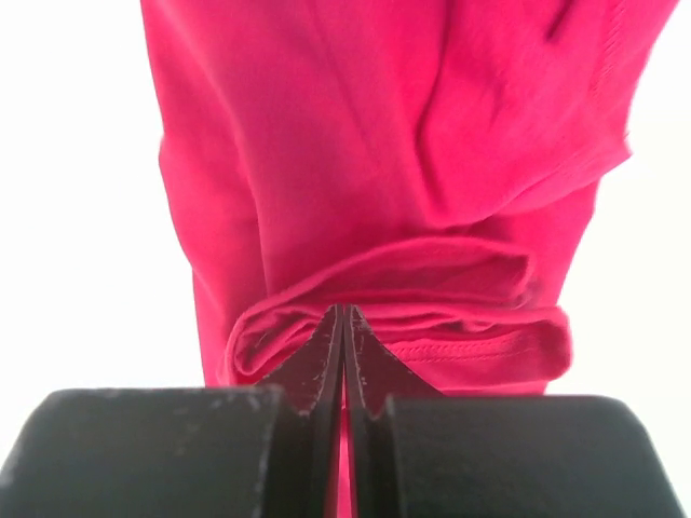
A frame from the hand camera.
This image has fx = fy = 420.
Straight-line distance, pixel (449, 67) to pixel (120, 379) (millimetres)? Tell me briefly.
Looks like 220 mm.
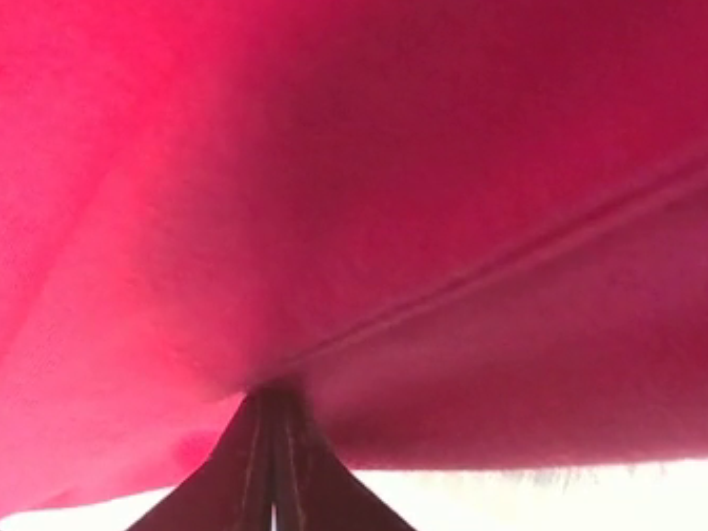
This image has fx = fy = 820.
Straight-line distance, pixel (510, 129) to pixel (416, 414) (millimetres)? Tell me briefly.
Looks like 54 mm.
